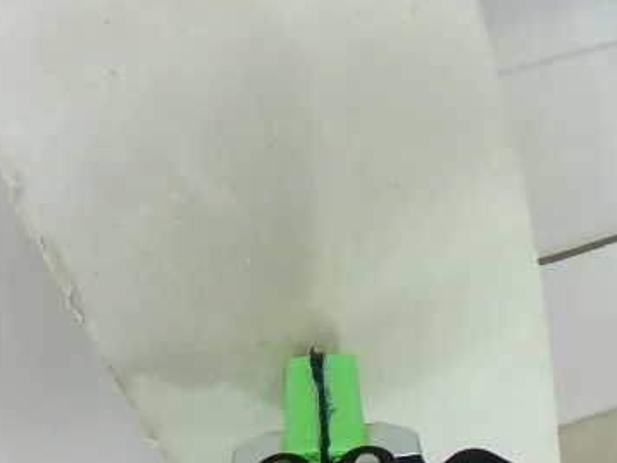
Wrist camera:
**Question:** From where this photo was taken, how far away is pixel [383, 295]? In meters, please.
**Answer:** 0.163 m.

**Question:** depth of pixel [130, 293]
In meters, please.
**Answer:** 0.155 m.

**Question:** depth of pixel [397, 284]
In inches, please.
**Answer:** 6.4 in.

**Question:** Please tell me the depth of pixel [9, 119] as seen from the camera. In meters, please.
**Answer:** 0.136 m.

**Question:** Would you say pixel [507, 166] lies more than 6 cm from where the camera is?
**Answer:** Yes.

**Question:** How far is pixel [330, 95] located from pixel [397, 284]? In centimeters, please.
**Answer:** 5.3 cm.

